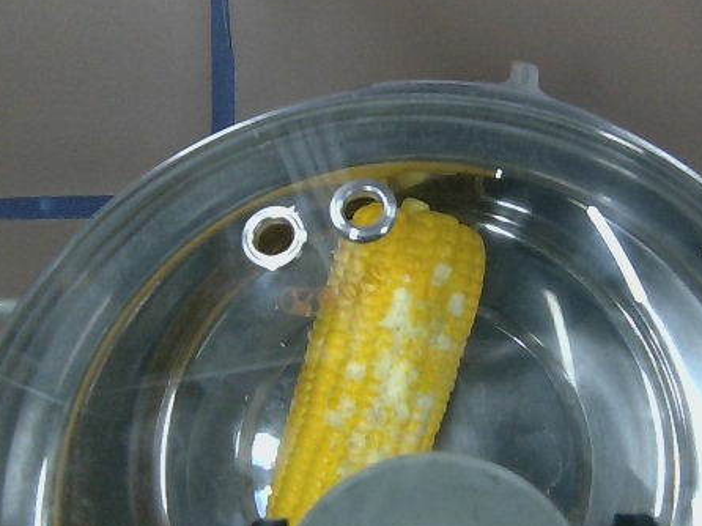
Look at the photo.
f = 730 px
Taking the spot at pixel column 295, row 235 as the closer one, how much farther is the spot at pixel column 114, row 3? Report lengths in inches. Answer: Around 4.4 in
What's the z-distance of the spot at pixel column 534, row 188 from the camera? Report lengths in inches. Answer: Around 8.1 in
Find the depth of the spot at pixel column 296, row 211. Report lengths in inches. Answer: Around 8.4 in
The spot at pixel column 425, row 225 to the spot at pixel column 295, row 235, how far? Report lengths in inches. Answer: Around 1.6 in
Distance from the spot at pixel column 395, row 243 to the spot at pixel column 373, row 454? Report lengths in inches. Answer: Around 2.6 in
